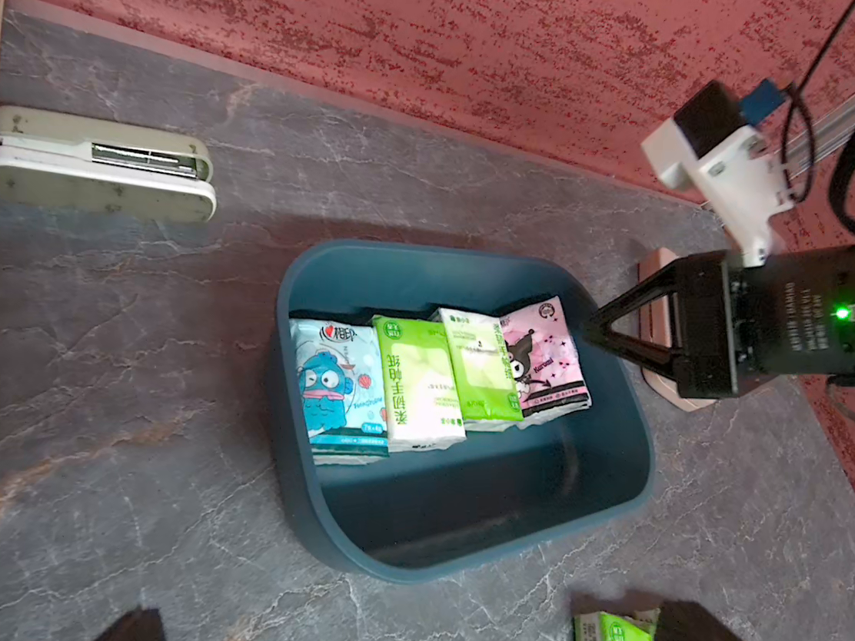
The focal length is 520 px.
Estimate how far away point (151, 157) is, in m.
0.284
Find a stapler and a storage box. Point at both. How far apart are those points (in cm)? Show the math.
Stapler: pixel (99, 171), depth ≈ 26.3 cm
Storage box: pixel (477, 527), depth ≈ 31.9 cm
Offset in the image plane ≈ 27.4 cm
Depth offset = 31.9 - 26.3 = 5.6 cm
Total distance = √(offset in the image plane² + depth offset²) = √(27.4² + 5.6²) = 28.0 cm
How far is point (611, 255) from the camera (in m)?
0.551
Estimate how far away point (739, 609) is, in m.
0.419
